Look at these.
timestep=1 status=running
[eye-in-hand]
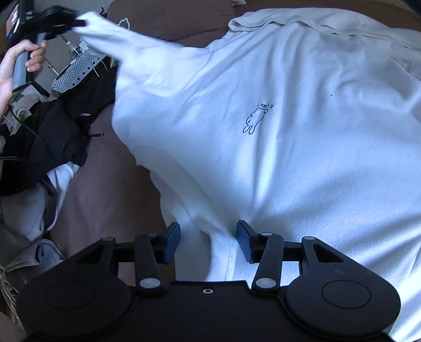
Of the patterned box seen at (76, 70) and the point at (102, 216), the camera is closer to the point at (102, 216).
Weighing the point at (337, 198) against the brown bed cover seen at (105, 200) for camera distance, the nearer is the point at (337, 198).
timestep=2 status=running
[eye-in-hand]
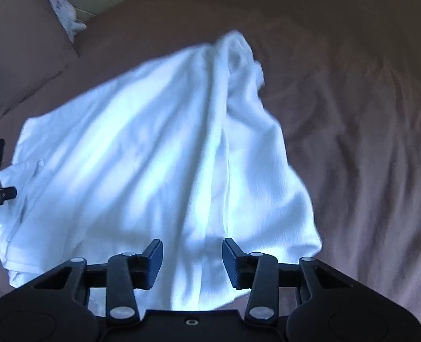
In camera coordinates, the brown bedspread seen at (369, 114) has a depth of 17.8 cm.
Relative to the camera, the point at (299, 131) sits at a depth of 19.1 cm.
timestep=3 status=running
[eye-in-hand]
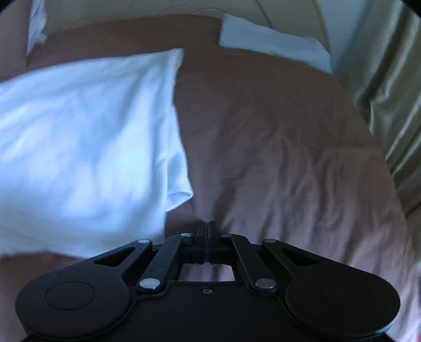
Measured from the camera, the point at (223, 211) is 15.6 cm away.
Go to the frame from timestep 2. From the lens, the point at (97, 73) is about 34.3 cm away.
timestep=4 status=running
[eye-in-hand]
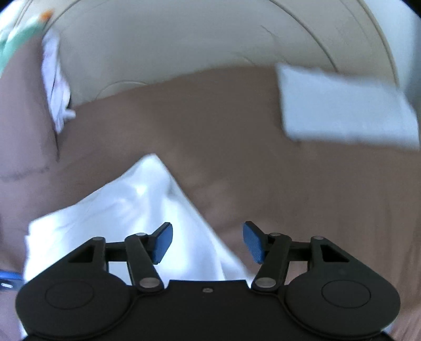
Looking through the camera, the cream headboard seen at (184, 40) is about 39.7 cm away.
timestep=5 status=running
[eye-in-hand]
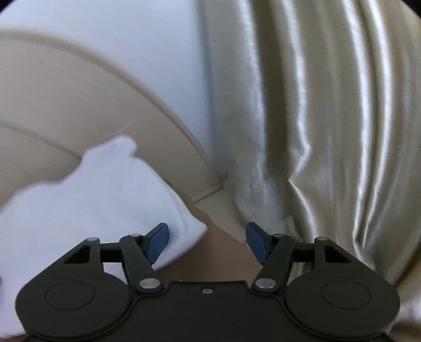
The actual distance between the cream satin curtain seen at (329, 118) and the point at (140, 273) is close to 37.3 cm.
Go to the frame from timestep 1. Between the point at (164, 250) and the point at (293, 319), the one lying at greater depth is the point at (164, 250).
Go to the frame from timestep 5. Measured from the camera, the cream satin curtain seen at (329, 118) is 28.9 cm away.
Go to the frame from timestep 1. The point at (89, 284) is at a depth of 5.0 cm.
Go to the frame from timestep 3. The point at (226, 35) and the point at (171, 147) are 29.2 cm apart.
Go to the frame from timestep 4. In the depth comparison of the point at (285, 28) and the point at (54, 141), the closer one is the point at (285, 28).
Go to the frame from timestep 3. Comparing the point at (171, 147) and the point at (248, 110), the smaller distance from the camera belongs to the point at (171, 147).
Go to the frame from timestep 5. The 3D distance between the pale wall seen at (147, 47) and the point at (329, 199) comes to 52.9 cm.
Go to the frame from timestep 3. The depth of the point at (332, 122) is 22.5 cm.
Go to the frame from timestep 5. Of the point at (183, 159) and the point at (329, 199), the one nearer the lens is the point at (329, 199).
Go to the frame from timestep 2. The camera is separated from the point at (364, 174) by 16.1 cm.
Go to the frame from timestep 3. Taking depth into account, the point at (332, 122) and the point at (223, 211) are 21.2 cm apart.
